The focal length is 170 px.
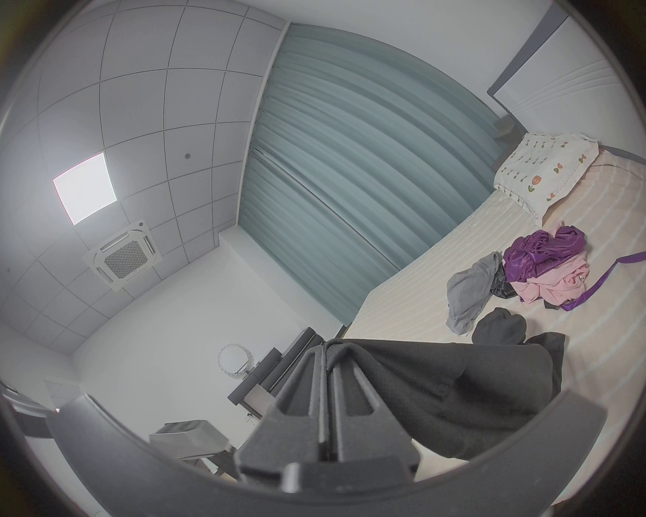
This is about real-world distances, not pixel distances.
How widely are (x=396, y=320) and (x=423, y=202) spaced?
3.597 ft

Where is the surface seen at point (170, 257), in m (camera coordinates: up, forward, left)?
(0.016, 2.322, 2.517)

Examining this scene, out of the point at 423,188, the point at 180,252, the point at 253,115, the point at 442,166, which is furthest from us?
the point at 180,252

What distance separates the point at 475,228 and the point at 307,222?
6.093ft

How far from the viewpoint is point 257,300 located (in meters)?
3.00

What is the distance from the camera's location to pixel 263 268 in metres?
3.02

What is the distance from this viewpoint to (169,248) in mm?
2184

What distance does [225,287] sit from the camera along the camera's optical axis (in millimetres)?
2915

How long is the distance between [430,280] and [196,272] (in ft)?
11.65

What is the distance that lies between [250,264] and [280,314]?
1050mm

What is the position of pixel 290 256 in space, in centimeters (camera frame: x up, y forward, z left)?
(3.8, 285.4, 51.9)

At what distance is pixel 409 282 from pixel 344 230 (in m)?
1.06

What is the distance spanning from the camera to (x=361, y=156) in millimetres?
1474

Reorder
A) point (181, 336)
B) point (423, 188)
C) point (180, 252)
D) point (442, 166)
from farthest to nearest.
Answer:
1. point (180, 252)
2. point (181, 336)
3. point (423, 188)
4. point (442, 166)

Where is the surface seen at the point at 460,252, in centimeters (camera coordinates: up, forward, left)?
(3.7, 81.0, -76.9)

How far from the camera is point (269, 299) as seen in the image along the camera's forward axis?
3.08 meters

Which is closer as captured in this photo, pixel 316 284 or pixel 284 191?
pixel 284 191

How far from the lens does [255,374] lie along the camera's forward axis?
6.804 ft

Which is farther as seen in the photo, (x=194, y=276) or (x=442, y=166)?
(x=194, y=276)

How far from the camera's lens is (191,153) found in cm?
150.7

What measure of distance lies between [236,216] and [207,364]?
8.671 ft

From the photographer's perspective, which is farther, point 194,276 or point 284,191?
point 194,276

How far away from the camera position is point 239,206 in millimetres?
2964
